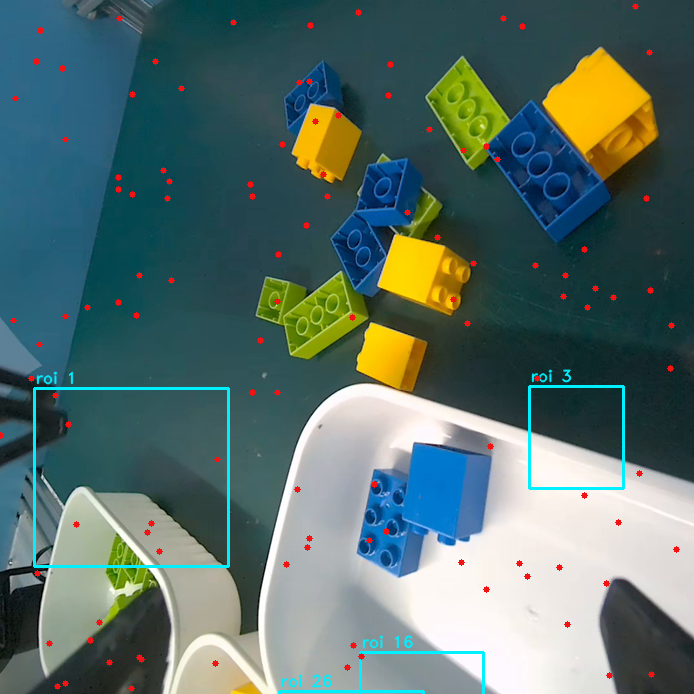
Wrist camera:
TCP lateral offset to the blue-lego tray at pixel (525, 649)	0.074 m right
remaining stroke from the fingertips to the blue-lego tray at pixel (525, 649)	0.069 m
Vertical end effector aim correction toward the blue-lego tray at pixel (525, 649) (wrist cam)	down
